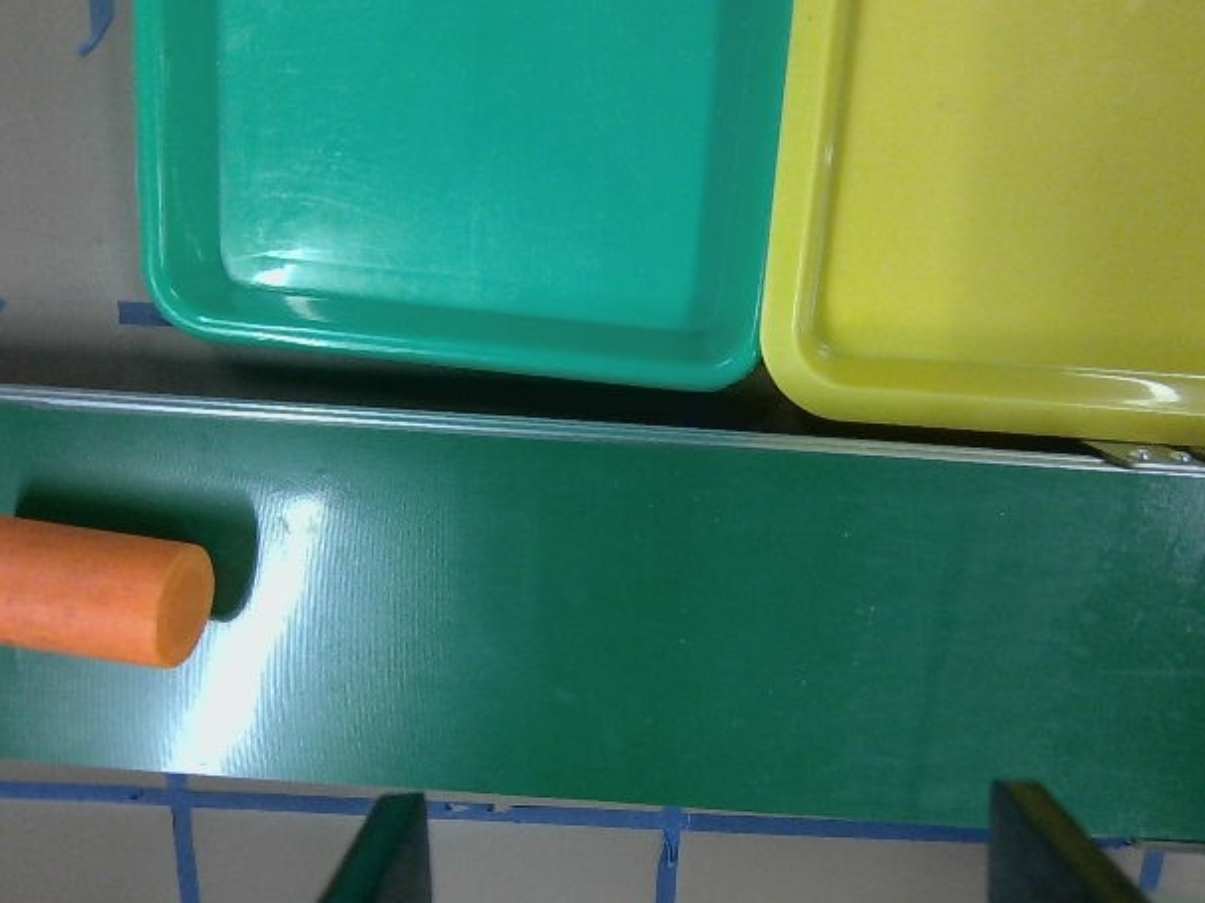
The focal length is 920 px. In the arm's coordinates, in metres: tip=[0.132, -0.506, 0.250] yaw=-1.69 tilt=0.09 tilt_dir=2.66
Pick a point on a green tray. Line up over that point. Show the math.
Green tray: at (508, 185)
Where the gripper would land: (683, 535)
Gap right in the image ≈ -0.068 m
Gap up in the image ≈ 0.132 m
Image right, in the arm's axes = (cos(yaw), sin(yaw)) = (cos(-1.69), sin(-1.69)) = (-0.119, -0.993)
Image up, in the arm's axes = (-sin(yaw), cos(yaw)) = (0.993, -0.119)
Move = gap right * image right + gap up * image up = -0.068 * (-0.119, -0.993) + 0.132 * (0.993, -0.119) = (0.139, 0.052) m
New position = tip + move = (0.132, -0.506) + (0.139, 0.052) = (0.271, -0.454) m
Distance to move = sqrt(0.139^2 + 0.052^2) = 0.148 m
Lined up before moving (within 0.02 m)? 0.148 >= 0.02, so no
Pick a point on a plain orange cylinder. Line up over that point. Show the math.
Plain orange cylinder: at (88, 593)
Where the gripper would land: (683, 535)
Gap right in the image ≈ -0.202 m
Gap up in the image ≈ -0.008 m
Image right, in the arm's axes = (cos(yaw), sin(yaw)) = (cos(-1.69), sin(-1.69)) = (-0.119, -0.993)
Image up, in the arm's axes = (-sin(yaw), cos(yaw)) = (0.993, -0.119)
Move = gap right * image right + gap up * image up = -0.202 * (-0.119, -0.993) + (-0.008) * (0.993, -0.119) = (0.016, 0.202) m
New position = tip + move = (0.132, -0.506) + (0.016, 0.202) = (0.148, -0.304) m
Distance to move = sqrt(0.016^2 + 0.202^2) = 0.203 m
Lined up before moving (within 0.02 m)? 0.203 >= 0.02, so no
